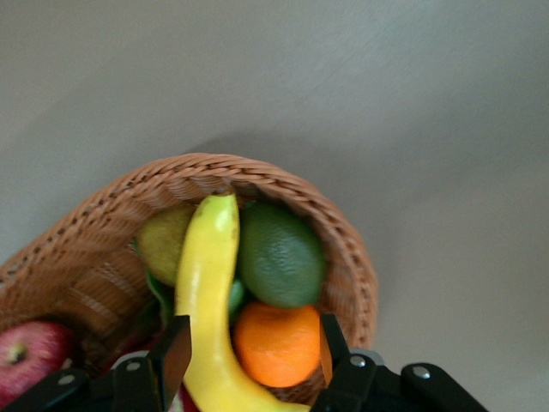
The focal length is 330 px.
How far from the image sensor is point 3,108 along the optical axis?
0.899ft

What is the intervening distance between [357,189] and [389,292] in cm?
10.5

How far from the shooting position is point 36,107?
0.275 metres

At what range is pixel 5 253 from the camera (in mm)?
298

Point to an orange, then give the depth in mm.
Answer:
[276,342], 244 mm

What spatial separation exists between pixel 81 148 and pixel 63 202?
0.169 feet

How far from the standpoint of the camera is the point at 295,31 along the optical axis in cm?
26.9

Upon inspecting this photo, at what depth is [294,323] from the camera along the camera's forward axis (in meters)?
0.249

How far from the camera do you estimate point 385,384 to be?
106mm

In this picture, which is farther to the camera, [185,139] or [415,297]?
[415,297]

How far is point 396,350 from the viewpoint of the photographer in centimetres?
32.7

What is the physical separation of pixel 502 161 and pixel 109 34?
0.352 metres

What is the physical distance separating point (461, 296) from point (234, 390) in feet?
0.752

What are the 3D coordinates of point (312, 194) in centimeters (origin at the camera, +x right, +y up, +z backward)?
(2.4, 0.9, -22.3)

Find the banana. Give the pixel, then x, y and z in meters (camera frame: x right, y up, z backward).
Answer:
(206, 292), at (-0.048, -0.057, -0.224)

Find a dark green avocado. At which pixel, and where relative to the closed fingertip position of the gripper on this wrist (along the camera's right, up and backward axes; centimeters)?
[280, 253], offset (1.3, 2.8, -6.6)

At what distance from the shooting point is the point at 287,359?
241mm

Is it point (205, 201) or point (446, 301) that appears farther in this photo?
point (446, 301)

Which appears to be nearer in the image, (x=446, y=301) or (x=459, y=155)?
(x=459, y=155)

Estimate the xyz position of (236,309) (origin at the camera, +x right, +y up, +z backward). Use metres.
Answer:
(-0.031, -0.079, -0.256)
